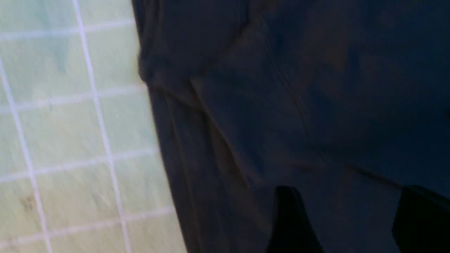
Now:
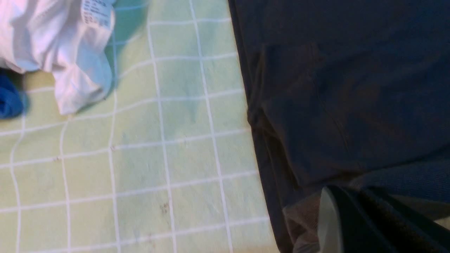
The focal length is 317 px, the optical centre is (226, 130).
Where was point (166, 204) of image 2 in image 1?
[31, 197]
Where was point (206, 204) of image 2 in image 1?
[91, 194]
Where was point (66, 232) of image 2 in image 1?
out of view
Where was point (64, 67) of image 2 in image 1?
out of view
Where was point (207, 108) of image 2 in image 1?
[84, 49]
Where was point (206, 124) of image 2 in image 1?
[83, 76]
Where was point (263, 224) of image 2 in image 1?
[172, 216]
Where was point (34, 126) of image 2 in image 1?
out of view
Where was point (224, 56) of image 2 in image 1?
out of view
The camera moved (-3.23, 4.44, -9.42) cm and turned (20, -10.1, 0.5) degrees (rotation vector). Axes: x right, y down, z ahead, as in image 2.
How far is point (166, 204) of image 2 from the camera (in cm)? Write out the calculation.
Same point in image 1: (31, 197)
Lens distortion: small
Corrected for the turn = (31, 197) rotated by (-20, 10.1, -0.5) degrees = (81, 316)
Disparity in y = 316 - 204 = 112 px
Pixels from centre = 316 - 130 = 186 px
Depth = (focal length * move down - pixels from centre * move ahead) / disparity = (317 * 4.44 - 186 * (-9.42)) / 112 = (1407.48 - (-1752.12)) / 112 = 3159.6 / 112 = 28.2 cm
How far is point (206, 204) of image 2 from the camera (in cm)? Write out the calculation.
Same point in image 1: (91, 194)
Lens distortion: small
Corrected for the turn = (91, 194) rotated by (-20, 10.1, -0.5) degrees = (140, 316)
Disparity in y = 316 - 204 = 112 px
Pixels from centre = 316 - 130 = 186 px
Depth = (focal length * move down - pixels from centre * move ahead) / disparity = (317 * 4.44 - 186 * (-9.42)) / 112 = (1407.48 - (-1752.12)) / 112 = 3159.6 / 112 = 28.2 cm
